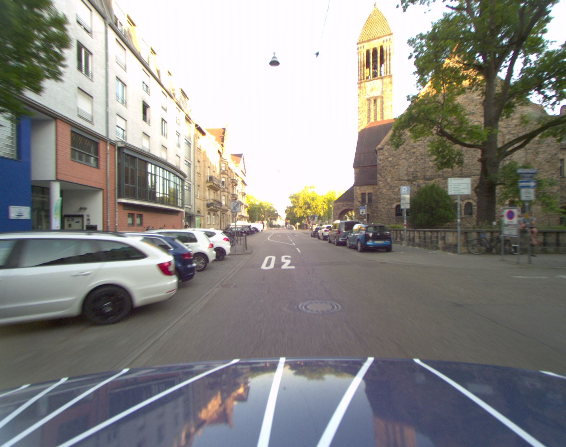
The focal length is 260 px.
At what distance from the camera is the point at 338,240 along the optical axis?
1826cm

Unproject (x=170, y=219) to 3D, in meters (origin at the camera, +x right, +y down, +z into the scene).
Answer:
(-12.04, -0.42, 28.08)

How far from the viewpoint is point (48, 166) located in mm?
13960

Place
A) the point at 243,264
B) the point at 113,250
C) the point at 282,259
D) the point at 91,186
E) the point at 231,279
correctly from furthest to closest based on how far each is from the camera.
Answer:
the point at 91,186
the point at 282,259
the point at 243,264
the point at 231,279
the point at 113,250

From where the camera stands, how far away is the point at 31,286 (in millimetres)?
3616

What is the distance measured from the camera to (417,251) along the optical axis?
1421 centimetres

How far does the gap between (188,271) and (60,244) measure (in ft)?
9.46

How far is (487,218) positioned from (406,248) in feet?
17.7

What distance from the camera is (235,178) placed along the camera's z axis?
67.8 meters

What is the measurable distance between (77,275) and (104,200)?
54.6 feet

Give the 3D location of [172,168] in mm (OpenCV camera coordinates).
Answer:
(-10848, -5380, 25656)

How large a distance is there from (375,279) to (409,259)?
525 centimetres

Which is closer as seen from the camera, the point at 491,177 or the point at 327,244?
the point at 491,177

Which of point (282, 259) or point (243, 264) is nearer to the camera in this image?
point (243, 264)

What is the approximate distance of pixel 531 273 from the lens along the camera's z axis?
8755 mm

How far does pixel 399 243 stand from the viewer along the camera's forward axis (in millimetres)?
17701

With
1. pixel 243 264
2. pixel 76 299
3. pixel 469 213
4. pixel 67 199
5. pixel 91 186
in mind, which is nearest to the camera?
pixel 76 299

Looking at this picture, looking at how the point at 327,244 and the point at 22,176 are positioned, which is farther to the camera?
the point at 327,244

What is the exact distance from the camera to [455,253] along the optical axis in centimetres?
1208

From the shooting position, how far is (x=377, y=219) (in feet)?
111

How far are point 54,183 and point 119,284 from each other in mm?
14235

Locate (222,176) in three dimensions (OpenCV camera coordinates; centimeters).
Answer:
(-1187, -935, 5206)

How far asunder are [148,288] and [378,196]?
33089 millimetres
